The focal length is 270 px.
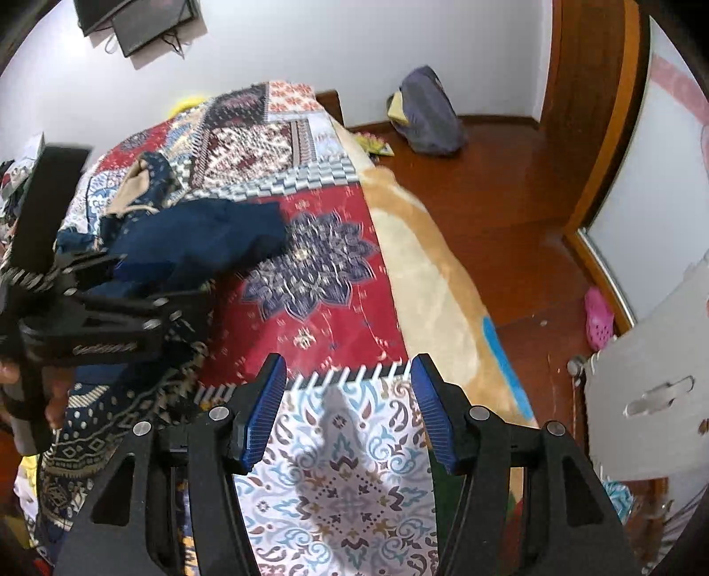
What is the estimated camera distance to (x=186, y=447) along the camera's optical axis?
0.061 m

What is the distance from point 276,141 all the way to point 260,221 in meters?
0.303

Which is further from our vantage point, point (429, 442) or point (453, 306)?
point (453, 306)

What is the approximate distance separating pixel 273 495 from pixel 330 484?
0.119ft

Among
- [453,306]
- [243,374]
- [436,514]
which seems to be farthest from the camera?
[453,306]

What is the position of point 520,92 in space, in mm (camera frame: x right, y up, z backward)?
(1142, 1302, -1134)

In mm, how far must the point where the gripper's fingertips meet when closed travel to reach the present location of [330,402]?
42

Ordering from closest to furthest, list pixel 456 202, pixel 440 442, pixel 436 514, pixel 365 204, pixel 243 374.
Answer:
pixel 440 442
pixel 436 514
pixel 243 374
pixel 365 204
pixel 456 202

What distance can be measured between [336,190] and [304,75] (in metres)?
1.223

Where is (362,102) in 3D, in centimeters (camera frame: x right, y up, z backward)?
(9.1, 101.5, -120.0)

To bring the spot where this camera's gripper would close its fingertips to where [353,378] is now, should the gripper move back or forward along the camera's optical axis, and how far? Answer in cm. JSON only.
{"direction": "forward", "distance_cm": 3.5}

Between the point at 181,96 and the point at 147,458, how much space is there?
1.559m

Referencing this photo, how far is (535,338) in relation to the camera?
2.193 ft

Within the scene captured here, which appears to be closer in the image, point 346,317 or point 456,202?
point 346,317

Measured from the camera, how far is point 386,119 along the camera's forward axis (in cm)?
130.2

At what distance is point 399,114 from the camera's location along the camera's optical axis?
109.1 cm

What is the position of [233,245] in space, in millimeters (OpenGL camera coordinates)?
(-94, 39, -213)

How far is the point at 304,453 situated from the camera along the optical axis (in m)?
0.139

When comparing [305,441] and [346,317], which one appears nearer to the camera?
[305,441]

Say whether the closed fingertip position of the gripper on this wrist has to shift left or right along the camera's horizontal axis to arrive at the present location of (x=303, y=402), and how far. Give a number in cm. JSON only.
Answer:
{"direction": "left", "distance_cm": 2.7}

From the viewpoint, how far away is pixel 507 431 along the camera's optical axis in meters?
0.062

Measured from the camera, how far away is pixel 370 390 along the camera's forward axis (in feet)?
0.521

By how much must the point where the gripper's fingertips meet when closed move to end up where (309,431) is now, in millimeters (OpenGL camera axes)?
(-22, -46, -18)

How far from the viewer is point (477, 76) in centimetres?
106.8

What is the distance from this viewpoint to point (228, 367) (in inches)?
7.10

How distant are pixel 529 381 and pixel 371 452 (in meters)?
0.708

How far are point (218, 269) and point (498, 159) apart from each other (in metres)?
1.467
